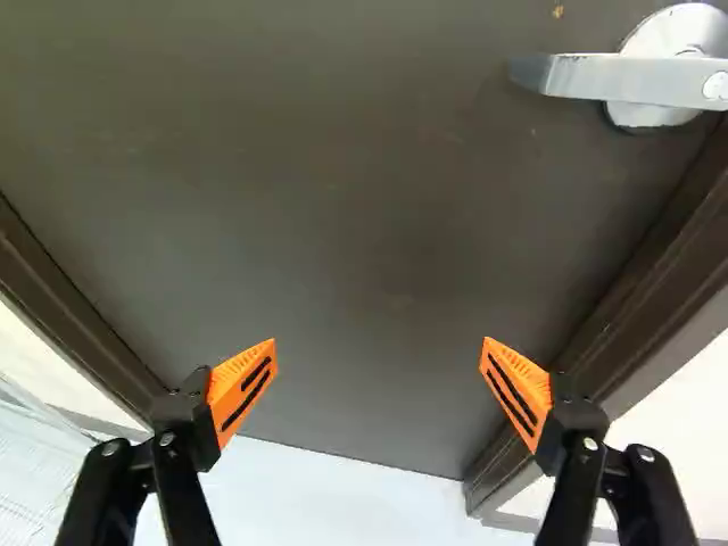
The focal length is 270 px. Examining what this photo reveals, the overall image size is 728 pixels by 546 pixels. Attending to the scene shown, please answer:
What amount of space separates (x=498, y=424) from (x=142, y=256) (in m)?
0.729

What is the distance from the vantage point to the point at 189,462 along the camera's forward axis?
9.5cm

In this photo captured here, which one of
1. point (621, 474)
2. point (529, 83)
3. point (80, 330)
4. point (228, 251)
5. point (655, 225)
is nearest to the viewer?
point (621, 474)

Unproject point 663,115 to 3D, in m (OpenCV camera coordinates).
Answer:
(0.230, -0.135, 0.203)

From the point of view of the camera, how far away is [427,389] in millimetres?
516

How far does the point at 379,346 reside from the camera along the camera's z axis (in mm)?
459

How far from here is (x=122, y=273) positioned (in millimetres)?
459

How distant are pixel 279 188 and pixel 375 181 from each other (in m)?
0.115

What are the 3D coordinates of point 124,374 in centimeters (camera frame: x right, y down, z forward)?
(-57.2, 20.7, 60.5)

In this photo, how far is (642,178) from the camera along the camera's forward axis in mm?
242

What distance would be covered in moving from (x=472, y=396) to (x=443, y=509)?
1.549 feet

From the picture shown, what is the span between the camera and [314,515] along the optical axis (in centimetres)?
72.2

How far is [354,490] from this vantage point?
30.26 inches

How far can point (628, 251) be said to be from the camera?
0.939 feet

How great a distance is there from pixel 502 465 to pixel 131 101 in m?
0.835

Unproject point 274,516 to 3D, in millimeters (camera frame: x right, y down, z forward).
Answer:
(-269, 631, 718)

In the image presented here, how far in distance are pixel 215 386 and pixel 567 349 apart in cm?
42.6

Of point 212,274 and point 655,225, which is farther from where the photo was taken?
point 212,274

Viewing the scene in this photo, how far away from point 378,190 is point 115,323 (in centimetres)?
64.6

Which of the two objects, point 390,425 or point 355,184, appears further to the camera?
point 390,425

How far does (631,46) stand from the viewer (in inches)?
7.26

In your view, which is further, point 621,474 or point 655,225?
point 655,225

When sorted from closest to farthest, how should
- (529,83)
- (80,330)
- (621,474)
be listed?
(621,474) < (529,83) < (80,330)
